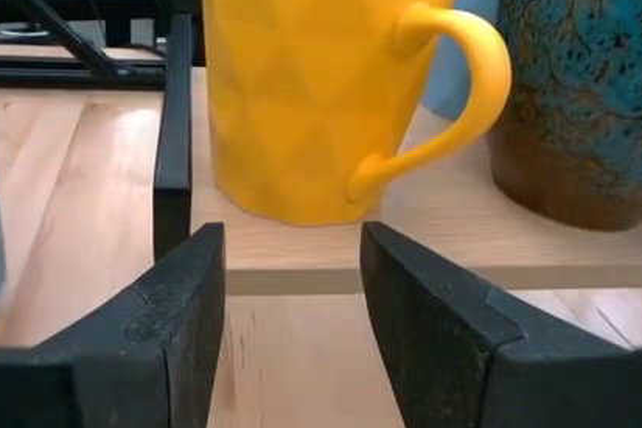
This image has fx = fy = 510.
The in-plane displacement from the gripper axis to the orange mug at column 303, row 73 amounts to 0.5 centimetres to the right and 2.4 centimetres up.
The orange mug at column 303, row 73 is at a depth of 15.3 centimetres.
